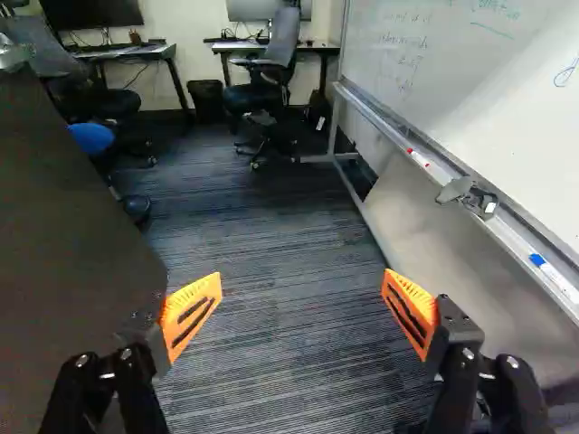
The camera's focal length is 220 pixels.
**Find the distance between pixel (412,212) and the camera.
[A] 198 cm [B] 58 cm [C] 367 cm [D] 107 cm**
D

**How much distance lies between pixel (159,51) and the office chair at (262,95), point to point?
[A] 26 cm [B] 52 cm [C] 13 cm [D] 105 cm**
D

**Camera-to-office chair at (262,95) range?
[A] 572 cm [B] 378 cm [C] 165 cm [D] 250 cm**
C

